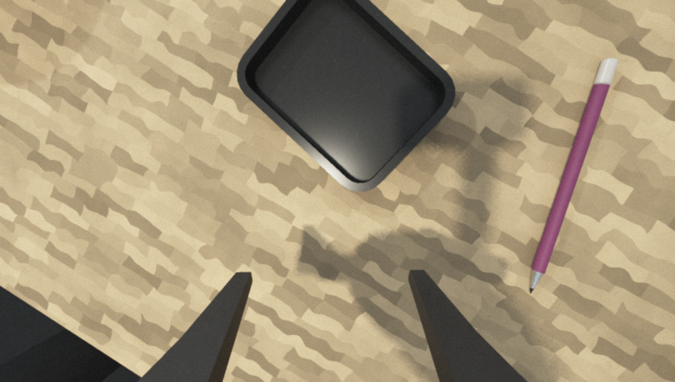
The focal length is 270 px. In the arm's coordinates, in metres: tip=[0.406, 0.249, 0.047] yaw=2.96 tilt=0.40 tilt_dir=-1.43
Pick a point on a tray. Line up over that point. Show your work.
Tray: at (345, 87)
Going straight down, the gripper lands at: (344, 233)
Offset right in the image ≈ 0.001 m
Offset up in the image ≈ 0.094 m
Image right, in the arm's axes = (cos(yaw), sin(yaw)) = (cos(2.96), sin(2.96)) = (-0.984, 0.181)
Image up, in the arm's axes = (-sin(yaw), cos(yaw)) = (-0.181, -0.984)
Move = offset right · image right + offset up · image up = 0.001 · (-0.984, 0.181) + 0.094 · (-0.181, -0.984) = (-0.018, -0.092) m
Goal = tip + move = (0.406, 0.249) + (-0.018, -0.092) = (0.388, 0.157) m
Length of the move = √((-0.018)² + (-0.092)²) = 0.094 m
Lined up to begin with (within 0.02 m)? 0.094 ≥ 0.02, so no
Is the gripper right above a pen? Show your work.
Pen: at (573, 168)
Going straight down, the gripper lands at: (344, 233)
Offset right in the image ≈ 0.133 m
Offset up in the image ≈ 0.044 m
Image right, in the arm's axes = (cos(yaw), sin(yaw)) = (cos(2.96), sin(2.96)) = (-0.984, 0.181)
Image up, in the arm's axes = (-sin(yaw), cos(yaw)) = (-0.181, -0.984)
Move = offset right · image right + offset up · image up = 0.133 · (-0.984, 0.181) + 0.044 · (-0.181, -0.984) = (-0.139, -0.019) m
Goal = tip + move = (0.406, 0.249) + (-0.139, -0.019) = (0.267, 0.230) m
Length of the move = √((-0.139)² + (-0.019)²) = 0.140 m
Lined up (within 0.02 m)? 0.140 ≥ 0.02, so no
